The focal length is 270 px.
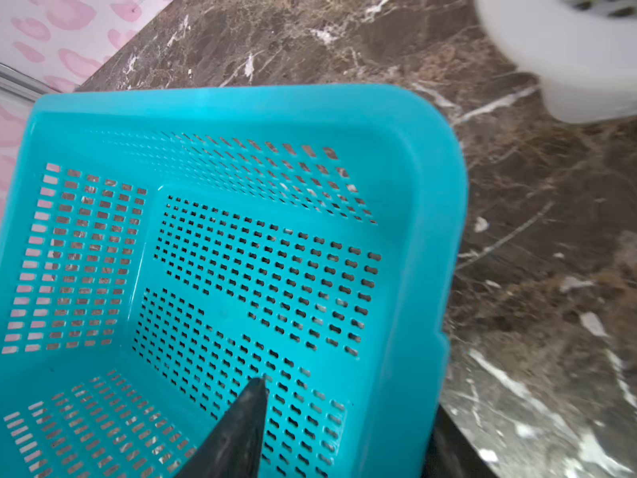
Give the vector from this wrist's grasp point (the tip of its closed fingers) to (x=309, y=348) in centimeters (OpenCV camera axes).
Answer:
(-1.0, 2.5, 10.3)

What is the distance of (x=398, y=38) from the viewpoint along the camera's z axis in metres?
0.194

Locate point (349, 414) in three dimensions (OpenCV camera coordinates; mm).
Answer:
(21, 108, 176)

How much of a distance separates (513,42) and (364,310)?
15.1cm

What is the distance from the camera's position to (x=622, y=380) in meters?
0.117

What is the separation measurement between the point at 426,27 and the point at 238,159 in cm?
15.8

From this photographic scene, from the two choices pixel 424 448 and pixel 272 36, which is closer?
pixel 424 448

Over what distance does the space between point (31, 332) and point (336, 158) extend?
31.3cm

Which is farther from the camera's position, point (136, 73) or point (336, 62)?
point (136, 73)

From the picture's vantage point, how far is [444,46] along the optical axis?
177 millimetres

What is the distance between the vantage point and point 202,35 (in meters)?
0.317

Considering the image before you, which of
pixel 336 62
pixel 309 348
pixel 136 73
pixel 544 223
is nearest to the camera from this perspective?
pixel 544 223

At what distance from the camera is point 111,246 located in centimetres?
28.6

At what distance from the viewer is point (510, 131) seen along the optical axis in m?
0.152

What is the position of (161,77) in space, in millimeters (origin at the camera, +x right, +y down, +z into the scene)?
(-196, -190, 349)

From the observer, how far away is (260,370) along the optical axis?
21.5 cm

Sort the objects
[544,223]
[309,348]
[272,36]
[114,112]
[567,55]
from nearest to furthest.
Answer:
1. [567,55]
2. [544,223]
3. [114,112]
4. [309,348]
5. [272,36]

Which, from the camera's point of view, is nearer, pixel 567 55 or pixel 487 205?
pixel 567 55

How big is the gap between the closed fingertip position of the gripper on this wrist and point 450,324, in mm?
98

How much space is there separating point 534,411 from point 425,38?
22.4cm

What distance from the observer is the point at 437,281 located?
66 millimetres

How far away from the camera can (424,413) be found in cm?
6.4

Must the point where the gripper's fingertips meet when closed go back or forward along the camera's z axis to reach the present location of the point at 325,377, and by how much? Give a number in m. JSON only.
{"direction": "forward", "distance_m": 0.094}

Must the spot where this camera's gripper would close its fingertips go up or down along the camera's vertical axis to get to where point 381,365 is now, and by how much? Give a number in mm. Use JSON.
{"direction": "up", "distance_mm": 21}

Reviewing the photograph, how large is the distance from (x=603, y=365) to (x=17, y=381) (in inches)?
16.34

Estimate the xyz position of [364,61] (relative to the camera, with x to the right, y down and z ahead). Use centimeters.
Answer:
(3.6, -12.8, 20.6)

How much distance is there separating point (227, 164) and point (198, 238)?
12.1 centimetres
